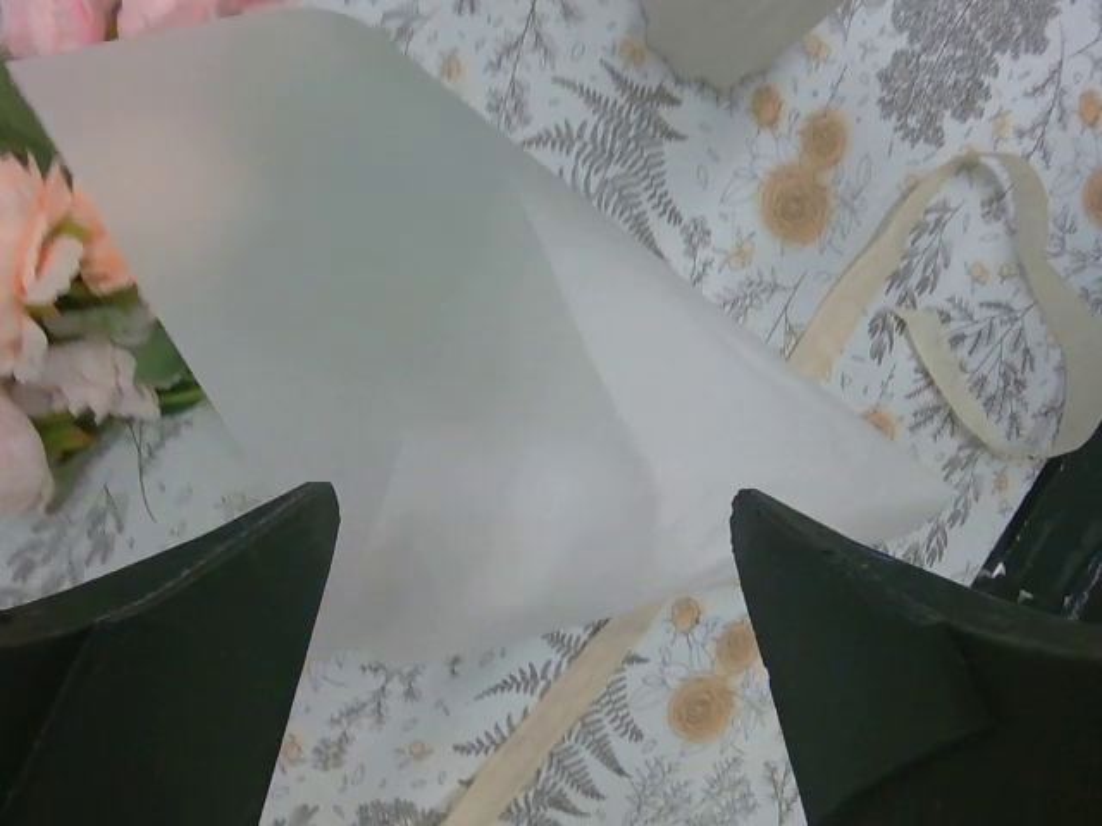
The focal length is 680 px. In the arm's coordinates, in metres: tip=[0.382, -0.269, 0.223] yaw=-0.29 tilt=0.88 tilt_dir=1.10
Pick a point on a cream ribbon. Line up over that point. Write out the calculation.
Cream ribbon: pixel (513, 764)
Spot straight below the gripper: (461, 455)
Gap right in the picture ≈ 0.034 m
Gap up in the picture ≈ -0.171 m
Picture right, in the arm's axes = (cos(yaw), sin(yaw)) = (cos(-0.29), sin(-0.29)) = (0.958, -0.286)
Picture up, in the arm's axes = (-sin(yaw), cos(yaw)) = (0.286, 0.958)
Move = gap right × picture right + gap up × picture up = 0.034 × (0.958, -0.286) + (-0.171) × (0.286, 0.958) = (-0.016, -0.174) m
Target = tip + move = (0.382, -0.269) + (-0.016, -0.174) = (0.366, -0.443) m
Distance to move = √((-0.016)² + (-0.174)²) = 0.175 m
Lined up before the move (within 0.02 m)? 0.175 ≥ 0.02, so no
